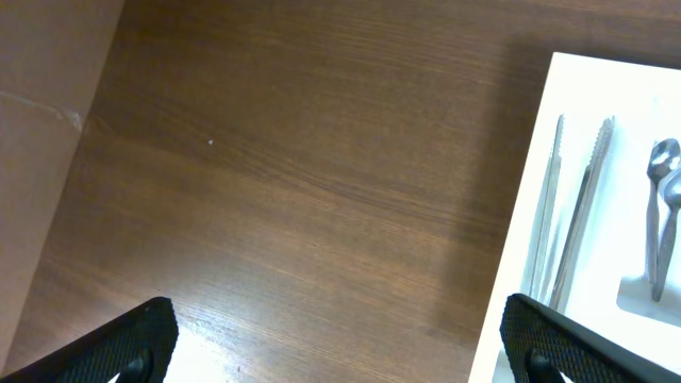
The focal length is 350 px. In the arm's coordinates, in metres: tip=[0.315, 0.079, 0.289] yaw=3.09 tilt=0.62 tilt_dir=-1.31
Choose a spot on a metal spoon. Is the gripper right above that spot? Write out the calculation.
Metal spoon: at (665, 155)
Spot straight below the gripper: (397, 257)
Error right in the picture ≈ 0.257 m
Error up in the picture ≈ 0.101 m
Picture right, in the arm's axes = (cos(yaw), sin(yaw)) = (cos(3.09), sin(3.09)) = (-0.999, 0.052)
Picture up, in the arm's axes = (-sin(yaw), cos(yaw)) = (-0.052, -0.999)
Move = error right × picture right + error up × picture up = 0.257 × (-0.999, 0.052) + 0.101 × (-0.052, -0.999) = (-0.262, -0.088) m
Target = tip + move = (0.315, 0.079) + (-0.262, -0.088) = (0.053, -0.009) m
Length of the move = √((-0.262)² + (-0.088)²) = 0.276 m
Lined up (within 0.02 m)? 0.276 ≥ 0.02, so no
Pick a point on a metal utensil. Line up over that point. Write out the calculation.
Metal utensil: at (592, 171)
Spot straight below the gripper: (397, 257)
Error right in the picture ≈ 0.198 m
Error up in the picture ≈ 0.089 m
Picture right, in the arm's axes = (cos(yaw), sin(yaw)) = (cos(3.09), sin(3.09)) = (-0.999, 0.052)
Picture up, in the arm's axes = (-sin(yaw), cos(yaw)) = (-0.052, -0.999)
Move = error right × picture right + error up × picture up = 0.198 × (-0.999, 0.052) + 0.089 × (-0.052, -0.999) = (-0.202, -0.079) m
Target = tip + move = (0.315, 0.079) + (-0.202, -0.079) = (0.113, 0.000) m
Length of the move = √((-0.202)² + (-0.079)²) = 0.217 m
Lined up already (within 0.02 m)? 0.217 ≥ 0.02, so no
